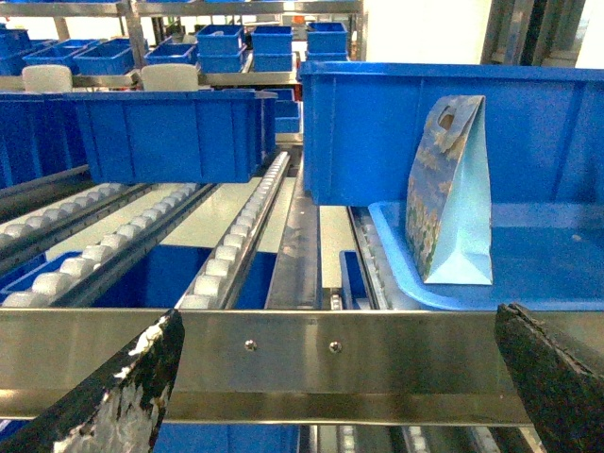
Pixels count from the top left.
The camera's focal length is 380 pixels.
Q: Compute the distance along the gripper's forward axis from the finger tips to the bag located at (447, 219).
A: Looks like 19.8 cm.
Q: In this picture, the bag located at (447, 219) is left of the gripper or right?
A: Looks like right.
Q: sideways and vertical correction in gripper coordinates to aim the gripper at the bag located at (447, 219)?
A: The gripper should go 10.5 cm right and 7.7 cm down.
